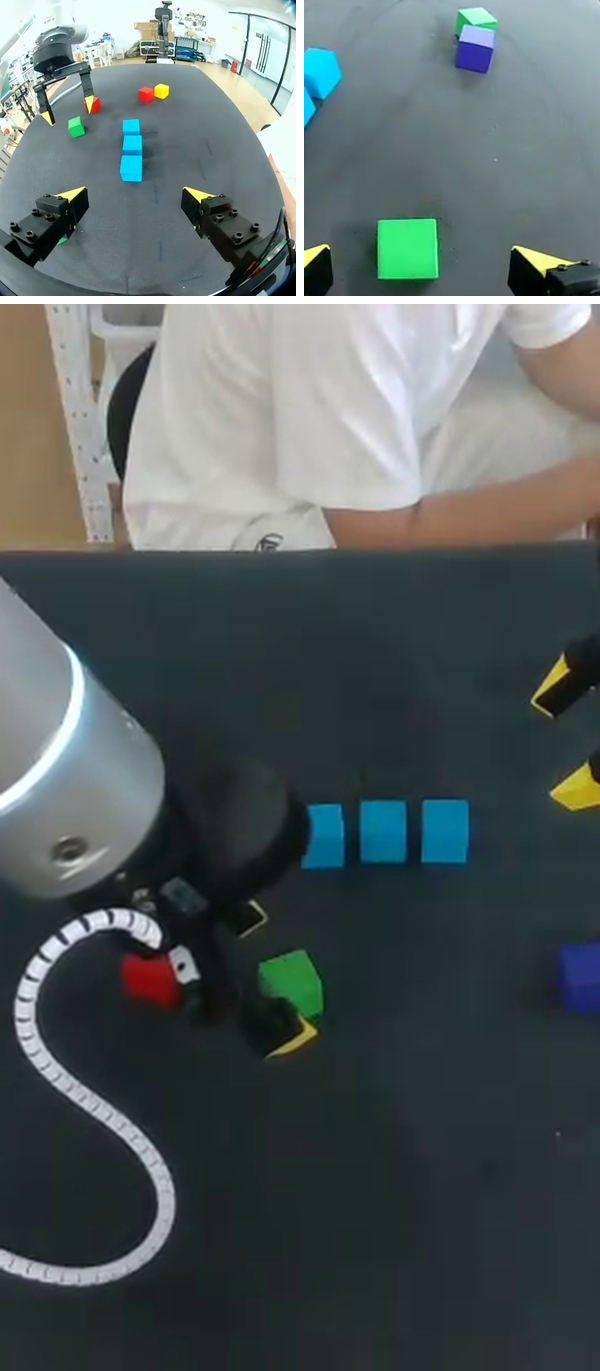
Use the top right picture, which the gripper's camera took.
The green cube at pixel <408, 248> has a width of 0.03 m.
